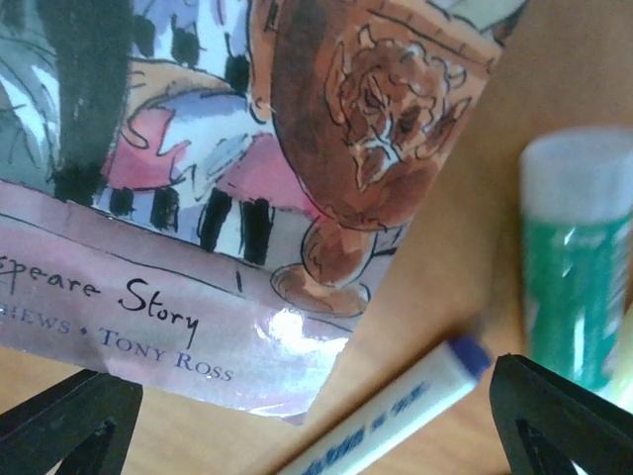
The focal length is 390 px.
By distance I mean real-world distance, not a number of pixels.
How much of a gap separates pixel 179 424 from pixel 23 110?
8.9 centimetres

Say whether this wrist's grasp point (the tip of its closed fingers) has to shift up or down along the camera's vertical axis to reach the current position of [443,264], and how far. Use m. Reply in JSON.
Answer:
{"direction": "up", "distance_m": 0.028}

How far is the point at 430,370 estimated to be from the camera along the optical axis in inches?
4.09

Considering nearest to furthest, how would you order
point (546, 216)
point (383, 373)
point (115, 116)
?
point (115, 116) < point (546, 216) < point (383, 373)

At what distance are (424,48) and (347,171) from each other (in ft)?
0.076

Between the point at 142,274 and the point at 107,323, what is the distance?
0.042 feet

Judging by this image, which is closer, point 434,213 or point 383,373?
point 434,213

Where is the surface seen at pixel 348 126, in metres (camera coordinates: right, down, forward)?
(0.006, -0.019, 0.065)

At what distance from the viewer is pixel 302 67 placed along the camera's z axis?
6.1 cm

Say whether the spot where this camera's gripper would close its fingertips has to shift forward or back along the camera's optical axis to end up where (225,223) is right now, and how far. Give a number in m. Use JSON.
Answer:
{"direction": "back", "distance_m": 0.026}

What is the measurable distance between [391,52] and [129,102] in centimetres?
4.3

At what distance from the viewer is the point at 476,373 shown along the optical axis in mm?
101

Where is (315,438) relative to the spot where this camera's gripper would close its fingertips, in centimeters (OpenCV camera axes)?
(0.0, 2.7, 2.4)

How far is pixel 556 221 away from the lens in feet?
0.273

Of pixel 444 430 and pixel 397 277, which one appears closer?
pixel 397 277

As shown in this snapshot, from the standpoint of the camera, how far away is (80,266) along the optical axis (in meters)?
0.070

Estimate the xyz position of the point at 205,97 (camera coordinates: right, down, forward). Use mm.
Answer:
(-17, -23, 62)

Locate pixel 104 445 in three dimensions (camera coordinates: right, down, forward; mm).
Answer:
(-44, 44, 82)

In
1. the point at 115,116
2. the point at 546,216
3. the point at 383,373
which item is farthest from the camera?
the point at 383,373

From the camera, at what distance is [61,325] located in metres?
0.073

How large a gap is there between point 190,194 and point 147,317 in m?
0.026

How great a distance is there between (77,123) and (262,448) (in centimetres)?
10.3

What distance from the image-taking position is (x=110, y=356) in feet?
0.252

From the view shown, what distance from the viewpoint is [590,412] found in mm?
64

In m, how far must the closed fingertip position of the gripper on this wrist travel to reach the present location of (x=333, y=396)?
0.021

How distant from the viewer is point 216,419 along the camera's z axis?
0.111 m

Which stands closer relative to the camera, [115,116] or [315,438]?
[115,116]
